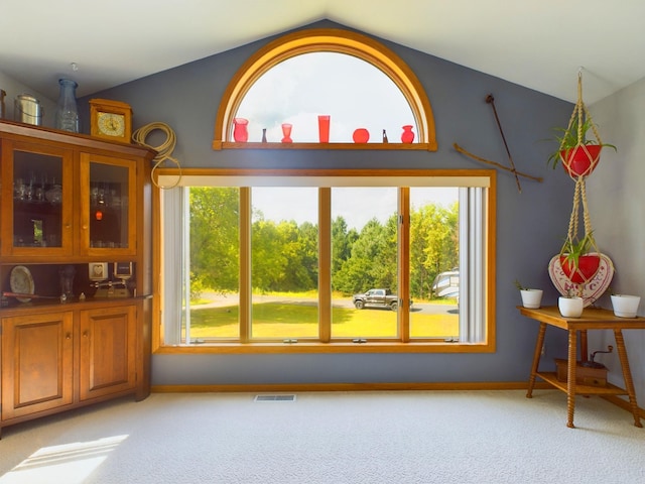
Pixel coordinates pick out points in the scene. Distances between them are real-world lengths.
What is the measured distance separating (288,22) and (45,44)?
68.5 inches

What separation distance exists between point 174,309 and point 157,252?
0.50 meters

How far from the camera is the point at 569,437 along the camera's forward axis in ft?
7.78

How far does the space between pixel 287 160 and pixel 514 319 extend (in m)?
2.38

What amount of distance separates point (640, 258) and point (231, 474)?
10.2 ft

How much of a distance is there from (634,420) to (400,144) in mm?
2617

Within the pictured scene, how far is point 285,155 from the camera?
123 inches

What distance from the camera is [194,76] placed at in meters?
3.11

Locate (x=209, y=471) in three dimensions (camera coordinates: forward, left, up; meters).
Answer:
(2.01, 0.62, -1.25)

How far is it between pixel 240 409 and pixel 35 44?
292 cm

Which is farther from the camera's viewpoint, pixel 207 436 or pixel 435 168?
pixel 435 168

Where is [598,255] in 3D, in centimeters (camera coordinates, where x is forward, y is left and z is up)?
(278, -209, -10)

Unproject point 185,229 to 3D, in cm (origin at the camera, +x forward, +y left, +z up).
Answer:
(312, 116, 11)

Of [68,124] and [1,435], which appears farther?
[68,124]

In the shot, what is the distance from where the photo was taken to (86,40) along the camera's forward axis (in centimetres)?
254

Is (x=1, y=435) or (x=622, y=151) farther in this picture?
(x=622, y=151)

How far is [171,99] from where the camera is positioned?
3.10 m

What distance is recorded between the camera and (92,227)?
270 centimetres

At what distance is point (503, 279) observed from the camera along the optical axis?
3160 millimetres

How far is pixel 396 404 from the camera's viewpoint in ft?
9.27

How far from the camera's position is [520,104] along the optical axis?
3.16 metres
